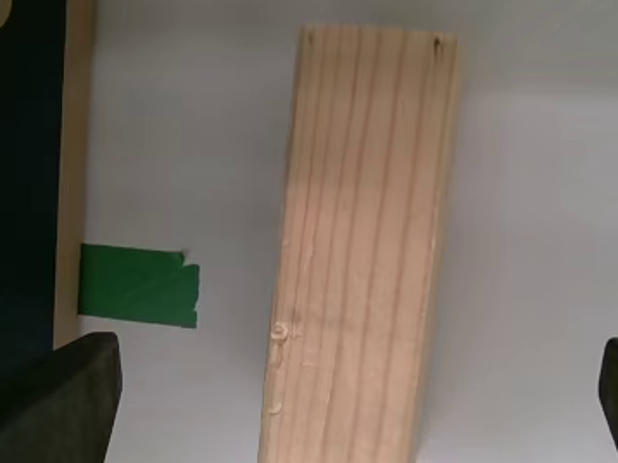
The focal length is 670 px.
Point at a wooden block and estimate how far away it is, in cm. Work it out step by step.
Pixel: (370, 147)
Endpoints: (277, 285), (431, 302)
Size in pixels = √((431 − 277)² + (302 − 285)²) = 155 px
True size ≈ 3.7 cm
Distance from the camera = focal length × true size ÷ size in pixels = 670 × 3.7 ÷ 155 = 16.0 cm
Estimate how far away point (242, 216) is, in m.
0.232
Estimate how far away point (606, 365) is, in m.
0.105
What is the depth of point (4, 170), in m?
0.192
